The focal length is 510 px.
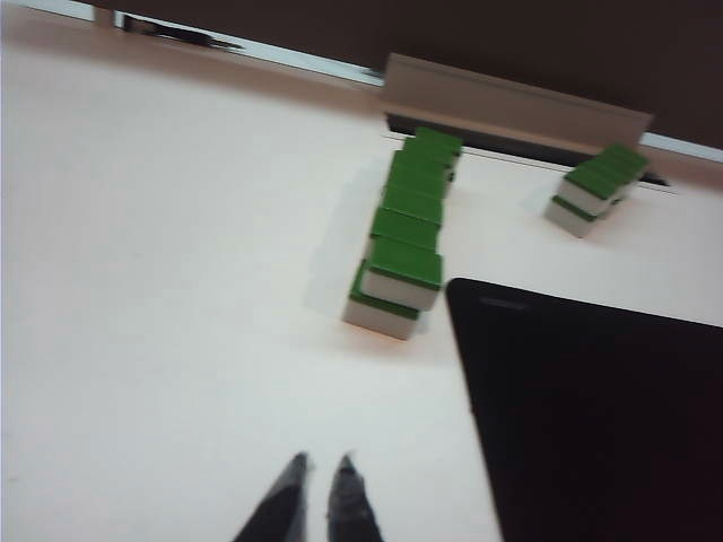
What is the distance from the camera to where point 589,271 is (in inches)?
17.07

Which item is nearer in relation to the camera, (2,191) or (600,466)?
(600,466)

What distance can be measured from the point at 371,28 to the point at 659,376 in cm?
48.4

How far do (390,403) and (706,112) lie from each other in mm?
716

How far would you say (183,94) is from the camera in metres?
0.497

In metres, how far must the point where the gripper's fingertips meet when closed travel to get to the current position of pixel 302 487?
0.136

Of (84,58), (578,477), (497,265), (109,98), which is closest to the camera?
(578,477)

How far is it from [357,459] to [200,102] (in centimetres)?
39.0

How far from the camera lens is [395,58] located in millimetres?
603

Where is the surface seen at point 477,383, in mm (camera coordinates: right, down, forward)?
(60, 63, 292)

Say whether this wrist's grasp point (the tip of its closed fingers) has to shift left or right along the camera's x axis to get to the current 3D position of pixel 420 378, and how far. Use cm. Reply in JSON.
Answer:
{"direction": "right", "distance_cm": 3.7}

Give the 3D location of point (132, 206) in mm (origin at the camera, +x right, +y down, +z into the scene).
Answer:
(-158, -44, 342)

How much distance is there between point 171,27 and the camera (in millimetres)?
600

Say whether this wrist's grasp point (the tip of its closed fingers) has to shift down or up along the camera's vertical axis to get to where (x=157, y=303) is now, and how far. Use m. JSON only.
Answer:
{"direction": "up", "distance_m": 0.021}

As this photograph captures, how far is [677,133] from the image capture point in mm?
748

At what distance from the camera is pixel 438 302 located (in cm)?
34.7

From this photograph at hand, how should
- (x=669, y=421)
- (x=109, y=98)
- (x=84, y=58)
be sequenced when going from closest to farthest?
(x=669, y=421) → (x=109, y=98) → (x=84, y=58)

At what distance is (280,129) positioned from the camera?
49.3cm

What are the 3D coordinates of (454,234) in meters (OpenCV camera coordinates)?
(0.069, -0.032, 0.424)

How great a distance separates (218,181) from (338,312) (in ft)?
0.516

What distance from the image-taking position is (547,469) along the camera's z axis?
0.847 feet

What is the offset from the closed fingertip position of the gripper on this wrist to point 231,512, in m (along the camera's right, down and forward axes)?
(-0.046, 0.057, 0.110)

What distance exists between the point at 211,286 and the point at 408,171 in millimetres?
173

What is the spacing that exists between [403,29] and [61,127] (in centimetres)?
39.3

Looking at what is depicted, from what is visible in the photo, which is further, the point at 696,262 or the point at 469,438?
the point at 696,262

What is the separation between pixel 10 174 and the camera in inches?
13.16

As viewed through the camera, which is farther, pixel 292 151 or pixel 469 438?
pixel 292 151
